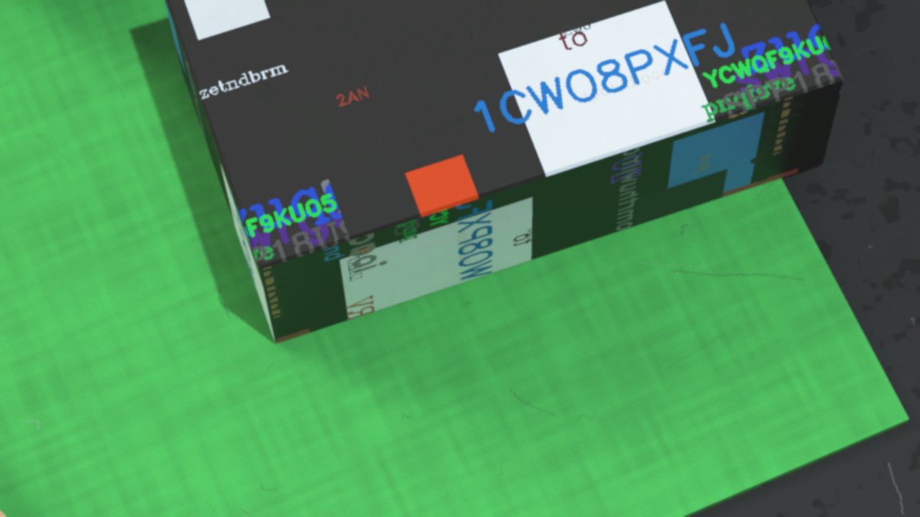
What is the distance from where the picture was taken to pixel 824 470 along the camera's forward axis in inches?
30.77

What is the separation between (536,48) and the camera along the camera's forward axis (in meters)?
0.766

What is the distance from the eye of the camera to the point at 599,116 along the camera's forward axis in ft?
2.485

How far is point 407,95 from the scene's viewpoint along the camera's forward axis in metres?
0.761

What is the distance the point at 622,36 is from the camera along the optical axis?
0.767 m

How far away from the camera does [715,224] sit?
807 mm

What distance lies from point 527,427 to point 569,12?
0.116 m

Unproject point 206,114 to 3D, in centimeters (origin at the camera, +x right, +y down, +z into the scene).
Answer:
(-6.8, -3.9, 76.0)

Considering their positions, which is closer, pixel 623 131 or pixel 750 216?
pixel 623 131

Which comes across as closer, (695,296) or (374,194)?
(374,194)

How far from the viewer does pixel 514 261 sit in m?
0.799

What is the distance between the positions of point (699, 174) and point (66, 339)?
7.26 inches

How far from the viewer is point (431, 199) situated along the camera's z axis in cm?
74.9

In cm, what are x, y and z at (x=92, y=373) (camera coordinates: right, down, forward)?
(-10.3, 3.2, 79.3)

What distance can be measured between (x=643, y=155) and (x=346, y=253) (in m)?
0.085

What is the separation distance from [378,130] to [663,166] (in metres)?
0.080

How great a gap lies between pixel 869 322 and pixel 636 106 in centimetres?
9.8

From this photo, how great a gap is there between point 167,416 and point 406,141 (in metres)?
0.106

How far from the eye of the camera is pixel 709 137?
2.512ft

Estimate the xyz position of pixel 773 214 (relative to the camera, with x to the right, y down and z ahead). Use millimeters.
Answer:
(90, -13, 808)

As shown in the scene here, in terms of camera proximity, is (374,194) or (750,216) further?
(750,216)
